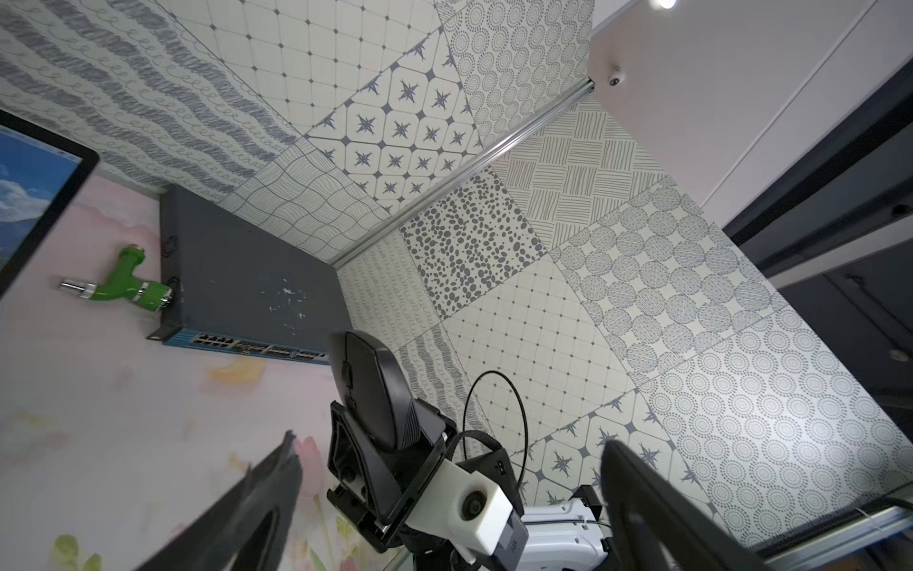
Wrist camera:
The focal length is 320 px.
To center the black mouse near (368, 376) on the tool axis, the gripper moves 5 cm left and 5 cm down.
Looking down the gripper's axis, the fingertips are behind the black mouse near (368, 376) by 8 cm.
